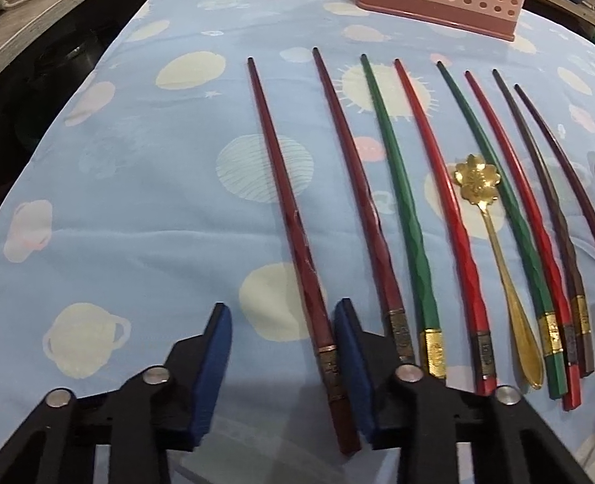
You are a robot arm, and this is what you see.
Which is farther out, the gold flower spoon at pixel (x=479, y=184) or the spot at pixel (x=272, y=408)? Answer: gold flower spoon at pixel (x=479, y=184)
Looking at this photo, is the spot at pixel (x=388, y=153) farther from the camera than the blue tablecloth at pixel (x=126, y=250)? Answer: Yes.
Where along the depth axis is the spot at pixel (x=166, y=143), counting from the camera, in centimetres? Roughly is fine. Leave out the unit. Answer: 17
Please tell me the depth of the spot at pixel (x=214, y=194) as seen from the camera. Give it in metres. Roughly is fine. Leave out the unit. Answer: 0.16
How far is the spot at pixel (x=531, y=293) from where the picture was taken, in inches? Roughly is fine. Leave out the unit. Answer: 5
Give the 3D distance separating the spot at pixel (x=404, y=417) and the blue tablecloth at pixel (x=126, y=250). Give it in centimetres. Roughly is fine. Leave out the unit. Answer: 13
